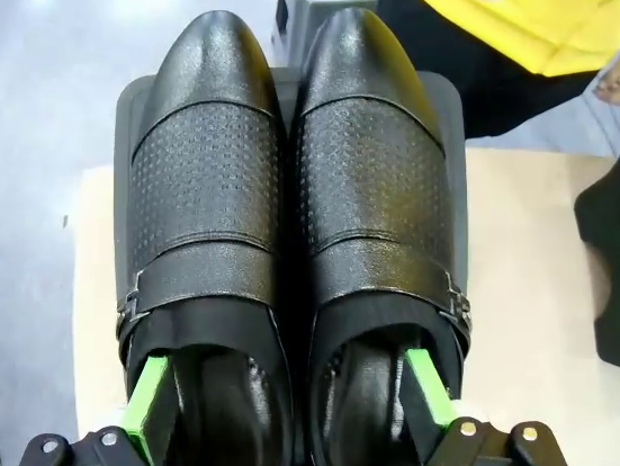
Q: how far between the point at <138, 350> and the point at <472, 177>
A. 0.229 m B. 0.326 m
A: B
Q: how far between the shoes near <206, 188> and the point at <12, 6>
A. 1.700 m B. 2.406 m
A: B
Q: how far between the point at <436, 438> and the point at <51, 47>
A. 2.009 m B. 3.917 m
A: A
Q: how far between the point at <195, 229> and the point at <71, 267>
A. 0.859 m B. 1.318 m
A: B
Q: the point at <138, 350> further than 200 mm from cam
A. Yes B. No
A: B
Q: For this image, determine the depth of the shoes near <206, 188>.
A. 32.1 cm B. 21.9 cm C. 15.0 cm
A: C
